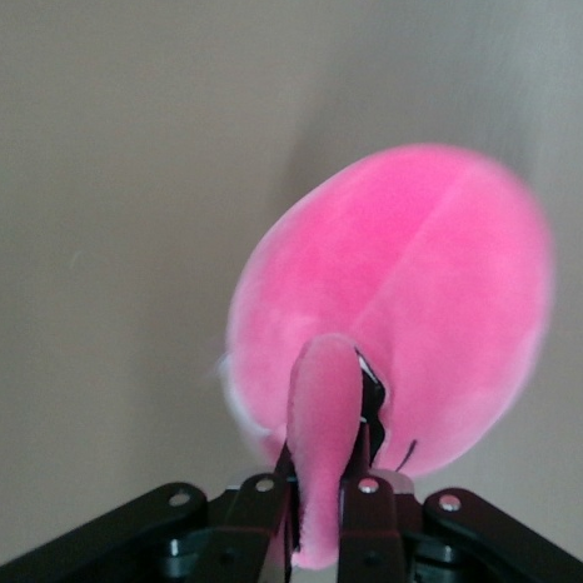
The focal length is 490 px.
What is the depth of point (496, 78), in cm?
30.0
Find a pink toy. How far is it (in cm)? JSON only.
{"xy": [409, 263], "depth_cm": 16.8}
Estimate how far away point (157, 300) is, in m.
0.382
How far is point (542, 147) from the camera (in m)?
0.304
